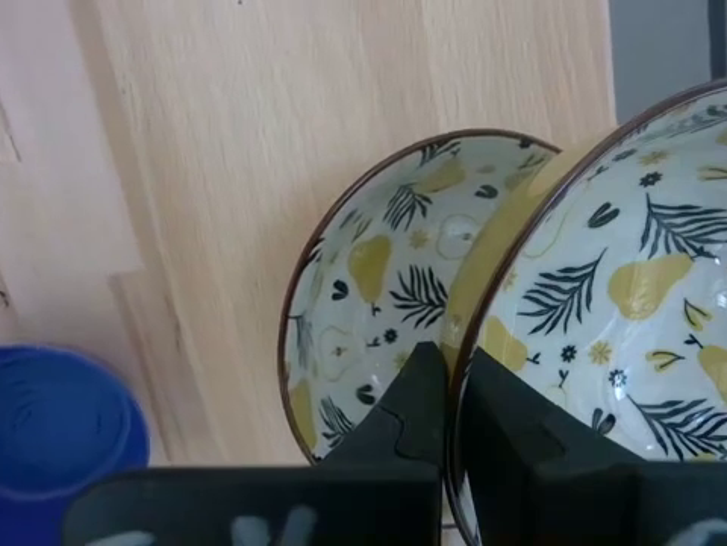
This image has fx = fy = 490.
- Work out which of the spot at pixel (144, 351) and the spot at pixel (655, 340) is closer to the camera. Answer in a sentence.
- In this photo, of the spot at pixel (144, 351) and the spot at pixel (655, 340), the one closer to the camera is the spot at pixel (655, 340).
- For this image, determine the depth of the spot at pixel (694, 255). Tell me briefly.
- The spot at pixel (694, 255) sits 14.5 centimeters from the camera.
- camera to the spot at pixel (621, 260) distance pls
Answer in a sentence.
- The spot at pixel (621, 260) is at a depth of 14.2 centimeters.
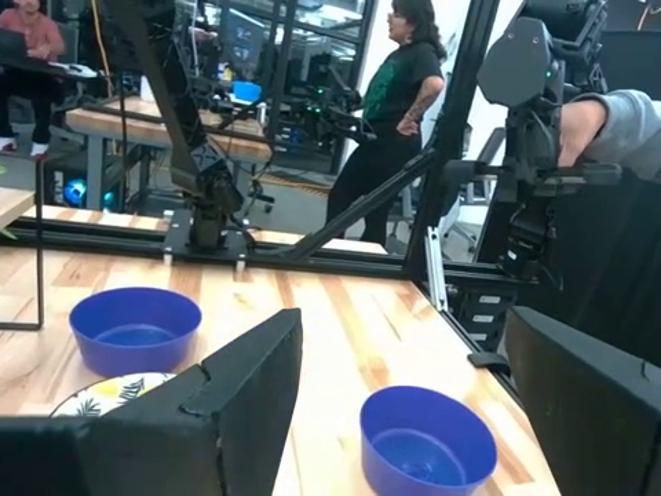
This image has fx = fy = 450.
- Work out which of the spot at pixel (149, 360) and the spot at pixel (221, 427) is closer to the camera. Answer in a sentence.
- In this photo, of the spot at pixel (149, 360) and the spot at pixel (221, 427), the one closer to the camera is the spot at pixel (221, 427).
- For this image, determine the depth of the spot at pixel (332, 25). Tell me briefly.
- The spot at pixel (332, 25) sits 381.3 centimeters from the camera.
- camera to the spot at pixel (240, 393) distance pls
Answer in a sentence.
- The spot at pixel (240, 393) is at a depth of 6.8 centimeters.
